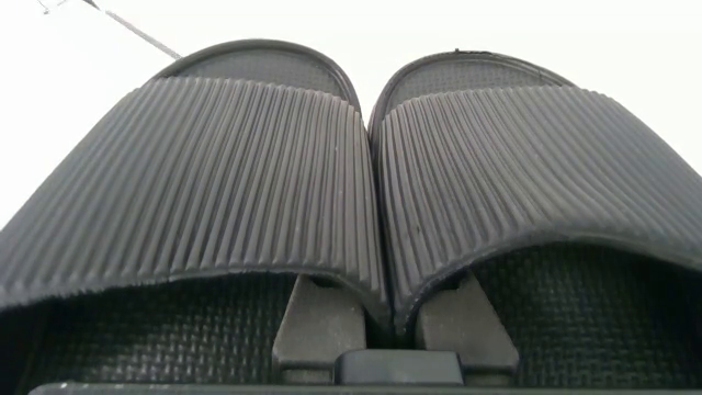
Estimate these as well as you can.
What's the range from the camera to pixel x=347, y=21? Report lengths in metres. Digits only. 0.325
is the camera less than 0.2 metres away from pixel x=523, y=52
(yes/no) no
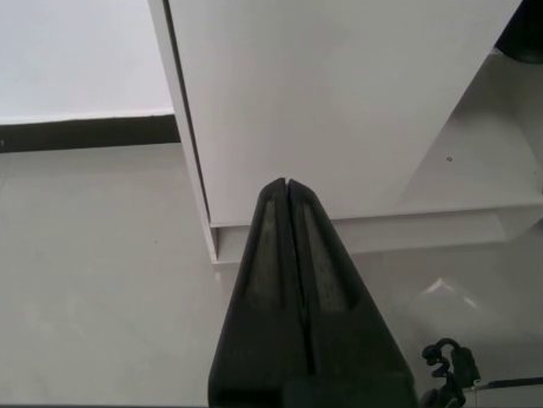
What's the range from the camera to the pale floor at x=45, y=287? Report lengths in metres. Digits only. 0.488
is the camera less than 0.2 metres away from pixel x=1, y=26
(yes/no) no
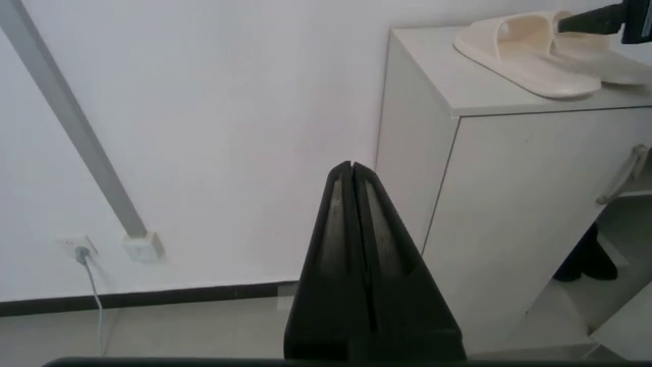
What's the range from the camera to pixel x=107, y=249? Report lengths in metres. Digits only. 0.672
is the camera less than 0.67 metres away from the grey conduit at x=70, y=121
(yes/no) yes
